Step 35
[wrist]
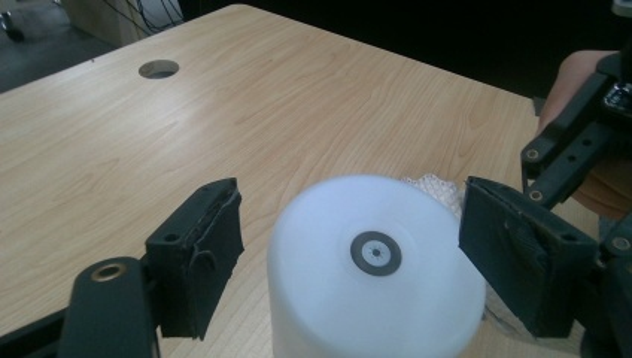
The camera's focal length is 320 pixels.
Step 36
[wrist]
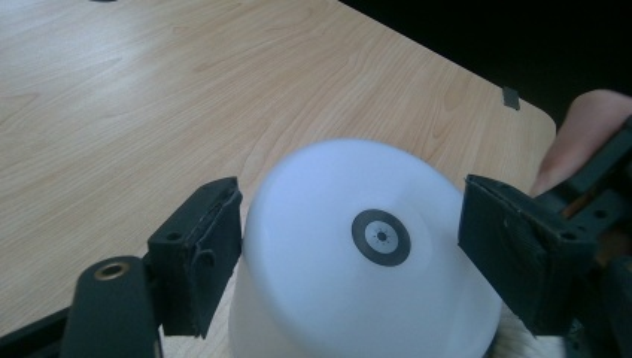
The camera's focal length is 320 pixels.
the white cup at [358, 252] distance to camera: 4 inches
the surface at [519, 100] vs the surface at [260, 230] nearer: the surface at [260, 230]
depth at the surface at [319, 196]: 4 inches
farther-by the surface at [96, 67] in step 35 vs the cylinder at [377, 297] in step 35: 12 inches
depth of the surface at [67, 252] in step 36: 7 inches
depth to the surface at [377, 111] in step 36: 13 inches
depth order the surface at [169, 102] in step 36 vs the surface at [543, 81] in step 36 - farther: the surface at [543, 81] in step 36
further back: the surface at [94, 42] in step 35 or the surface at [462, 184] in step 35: the surface at [94, 42] in step 35
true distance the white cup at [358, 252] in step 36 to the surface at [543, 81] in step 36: 19 inches
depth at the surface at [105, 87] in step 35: 15 inches
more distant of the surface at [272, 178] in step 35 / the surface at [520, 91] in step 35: the surface at [520, 91] in step 35
